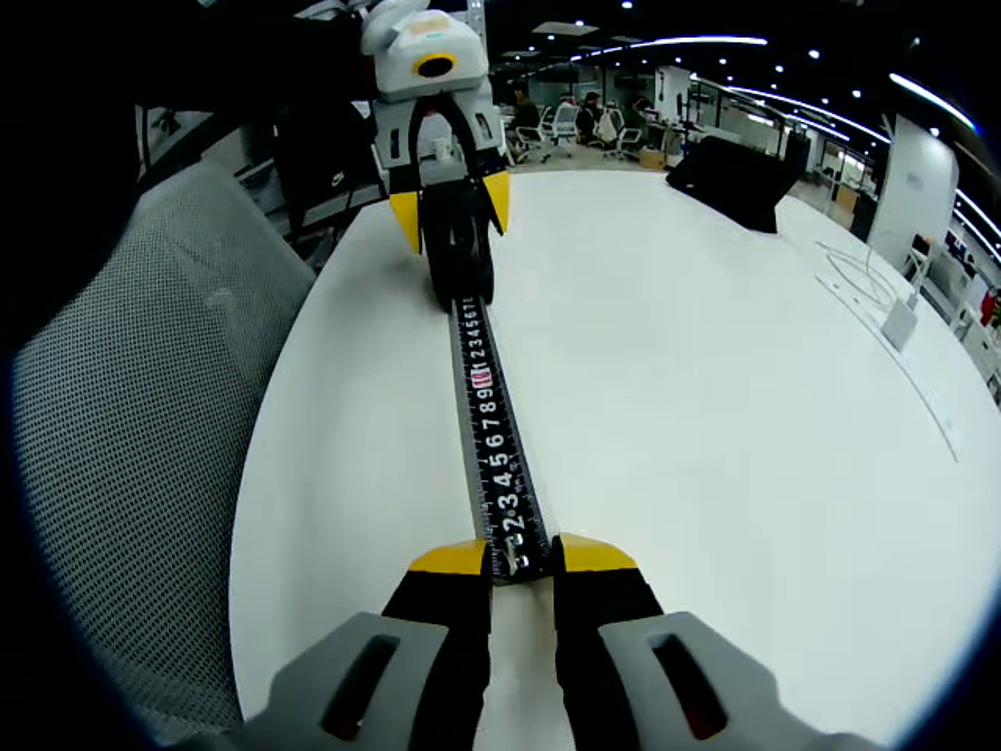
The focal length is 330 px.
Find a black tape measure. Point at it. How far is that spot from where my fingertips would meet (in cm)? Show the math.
Where the fingertips would meet: pixel (524, 536), depth ≈ 12.5 cm
Black tape measure: pixel (512, 528), depth ≈ 12.1 cm
Forward = object depth - fingertip depth = 12.1 - 12.5 = -0.4 cm
Right of the fingertips ≈ -0.5 cm
Down from the fingertips ≈ -0.6 cm
Distance = sqrt(forward^2 + right^2 + down^2) = sqrt((-0.4)^2 + (-0.5)^2 + (-0.6)^2) = 0.9 cm
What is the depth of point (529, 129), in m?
3.409
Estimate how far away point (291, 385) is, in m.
0.200
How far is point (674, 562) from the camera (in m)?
0.113
